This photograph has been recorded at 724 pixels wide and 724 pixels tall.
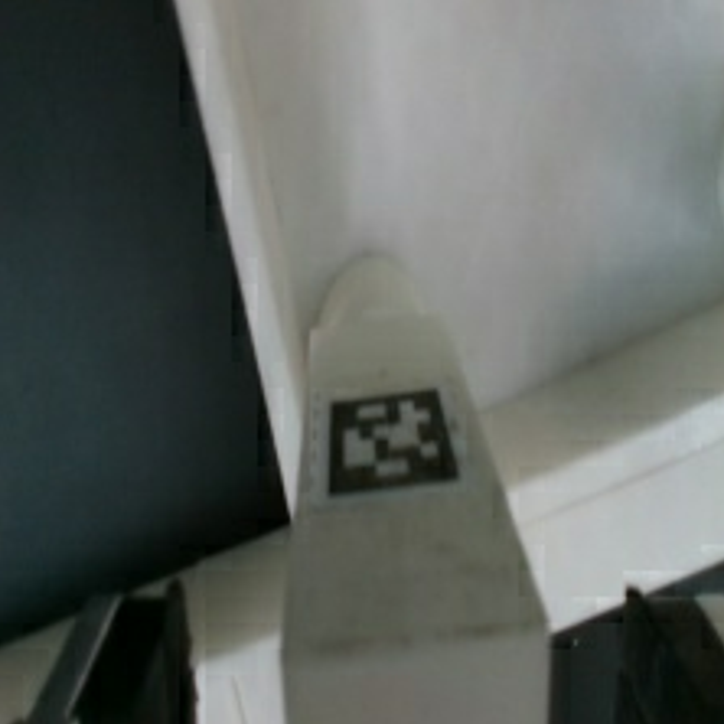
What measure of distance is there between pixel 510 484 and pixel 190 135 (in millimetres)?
97

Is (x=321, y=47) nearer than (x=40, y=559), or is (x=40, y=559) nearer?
(x=321, y=47)

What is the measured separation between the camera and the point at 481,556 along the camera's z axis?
0.07 m

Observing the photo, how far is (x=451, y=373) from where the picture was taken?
0.10m

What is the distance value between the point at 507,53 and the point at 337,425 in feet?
0.26

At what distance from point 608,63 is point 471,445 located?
0.09 metres

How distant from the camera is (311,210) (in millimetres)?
139

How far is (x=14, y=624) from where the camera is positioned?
16.3 cm

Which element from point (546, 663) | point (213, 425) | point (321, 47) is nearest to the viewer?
point (546, 663)

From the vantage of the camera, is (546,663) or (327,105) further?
(327,105)

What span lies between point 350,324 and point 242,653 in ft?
0.19

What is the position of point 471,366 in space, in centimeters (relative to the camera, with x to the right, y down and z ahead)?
(3.2, 0.1, 15.1)

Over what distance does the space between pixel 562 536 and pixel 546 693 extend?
3.05 inches

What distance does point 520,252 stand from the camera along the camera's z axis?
0.14 meters

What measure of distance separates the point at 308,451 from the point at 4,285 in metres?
0.10

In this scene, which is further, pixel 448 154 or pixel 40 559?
pixel 40 559

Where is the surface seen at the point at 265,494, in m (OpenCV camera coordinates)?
(-0.029, 0.023, 0.158)

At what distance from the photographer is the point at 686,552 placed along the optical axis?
0.14 m

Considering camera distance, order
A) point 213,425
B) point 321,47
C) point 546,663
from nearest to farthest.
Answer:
1. point 546,663
2. point 321,47
3. point 213,425

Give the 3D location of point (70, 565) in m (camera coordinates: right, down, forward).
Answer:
(-0.090, 0.035, 0.160)

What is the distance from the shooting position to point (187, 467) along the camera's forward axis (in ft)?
0.51

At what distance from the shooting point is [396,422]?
0.09 metres

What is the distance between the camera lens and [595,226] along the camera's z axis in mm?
144
